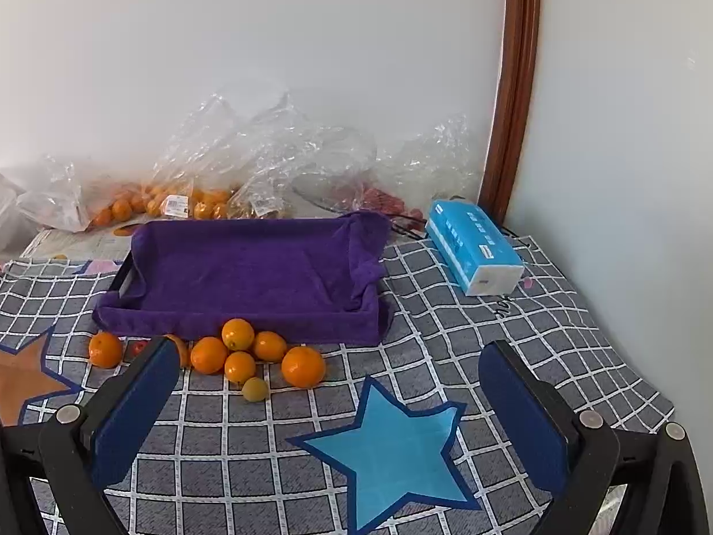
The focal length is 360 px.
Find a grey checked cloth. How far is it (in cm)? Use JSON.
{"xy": [221, 503], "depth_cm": 22.0}
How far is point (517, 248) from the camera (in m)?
0.566
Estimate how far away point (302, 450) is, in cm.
26.6
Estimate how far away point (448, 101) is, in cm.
64.7
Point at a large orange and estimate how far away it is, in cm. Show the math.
Location: (304, 365)
Edge pixels: (281, 367), (325, 367)
Size in pixels = 325 - 281 = 44 px
True size ≈ 4.2 cm
Depth = focal length * true size / size in pixels = 360 * 4.2 / 44 = 34.4 cm
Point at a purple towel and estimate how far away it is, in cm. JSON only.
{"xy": [301, 279], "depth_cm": 46.4}
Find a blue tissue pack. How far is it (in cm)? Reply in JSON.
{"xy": [483, 261], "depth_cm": 41.7}
